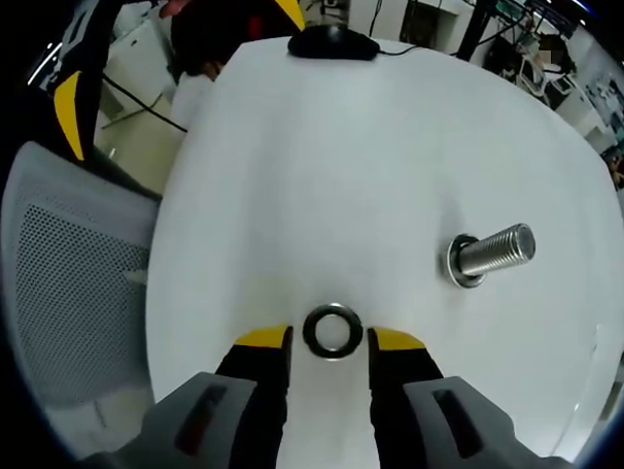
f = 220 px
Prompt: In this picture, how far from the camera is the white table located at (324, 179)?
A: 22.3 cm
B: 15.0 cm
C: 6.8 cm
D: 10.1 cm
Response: B: 15.0 cm

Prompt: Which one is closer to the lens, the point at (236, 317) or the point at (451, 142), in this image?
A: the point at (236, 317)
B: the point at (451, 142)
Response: A: the point at (236, 317)

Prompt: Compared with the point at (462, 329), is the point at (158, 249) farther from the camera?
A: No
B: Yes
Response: B: Yes

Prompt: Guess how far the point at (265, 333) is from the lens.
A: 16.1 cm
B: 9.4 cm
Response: B: 9.4 cm

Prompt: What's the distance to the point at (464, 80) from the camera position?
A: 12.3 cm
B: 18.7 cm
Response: B: 18.7 cm

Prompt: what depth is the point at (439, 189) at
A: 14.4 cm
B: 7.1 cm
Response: A: 14.4 cm

